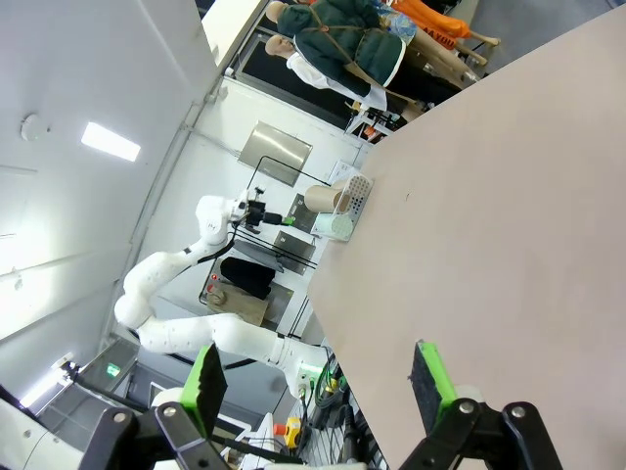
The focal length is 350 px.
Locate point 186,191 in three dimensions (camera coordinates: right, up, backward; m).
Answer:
(-1.505, 0.669, -3.967)

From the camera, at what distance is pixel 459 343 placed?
14.16 inches

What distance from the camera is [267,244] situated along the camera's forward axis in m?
4.28

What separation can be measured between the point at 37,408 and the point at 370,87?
3.87m

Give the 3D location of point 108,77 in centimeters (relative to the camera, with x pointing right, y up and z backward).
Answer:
(-139.0, 114.7, -192.5)

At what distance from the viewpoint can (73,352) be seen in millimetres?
2998

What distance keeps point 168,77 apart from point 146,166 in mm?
913

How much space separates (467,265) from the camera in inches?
16.04

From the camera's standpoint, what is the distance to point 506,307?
0.31 meters

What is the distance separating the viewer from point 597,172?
247mm

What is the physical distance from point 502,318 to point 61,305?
3.18 metres

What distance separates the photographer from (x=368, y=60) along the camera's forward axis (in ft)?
5.95

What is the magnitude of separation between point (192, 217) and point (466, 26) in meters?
3.44

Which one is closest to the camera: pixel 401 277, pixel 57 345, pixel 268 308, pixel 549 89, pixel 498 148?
pixel 549 89

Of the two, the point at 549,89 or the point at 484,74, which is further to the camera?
the point at 484,74

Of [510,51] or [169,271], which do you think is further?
[510,51]

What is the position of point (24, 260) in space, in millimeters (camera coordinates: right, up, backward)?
(-1902, -80, -1790)

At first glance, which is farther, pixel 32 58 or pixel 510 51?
pixel 510 51

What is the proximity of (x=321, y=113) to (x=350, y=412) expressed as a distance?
389.6 cm

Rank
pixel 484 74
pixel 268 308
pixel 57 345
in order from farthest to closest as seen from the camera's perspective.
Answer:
pixel 268 308 → pixel 57 345 → pixel 484 74

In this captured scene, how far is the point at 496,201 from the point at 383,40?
181.0 cm

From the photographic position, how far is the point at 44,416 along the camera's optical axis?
2355 millimetres

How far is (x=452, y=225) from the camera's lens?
1.575ft
